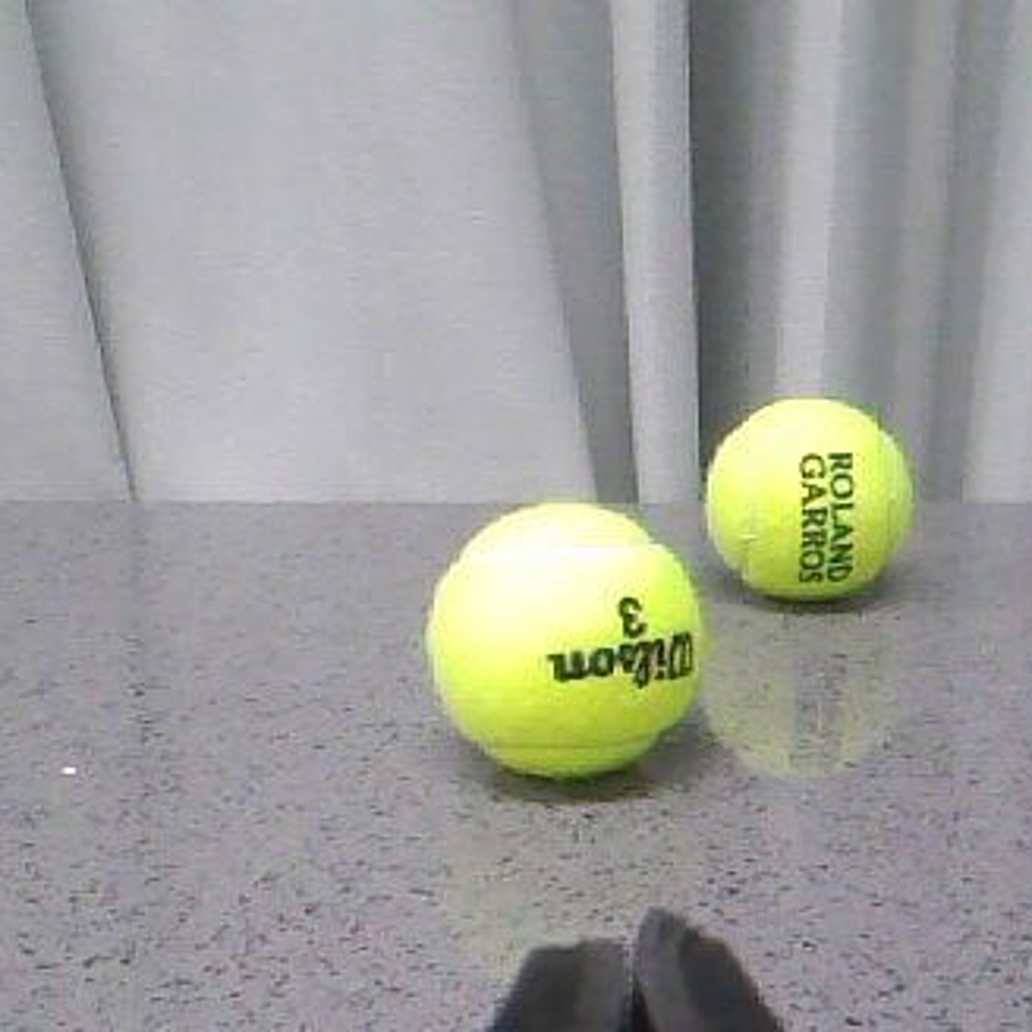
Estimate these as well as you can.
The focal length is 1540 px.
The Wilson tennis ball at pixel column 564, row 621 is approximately 6.6 centimeters in width.
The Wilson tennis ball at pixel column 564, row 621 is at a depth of 35.5 centimeters.
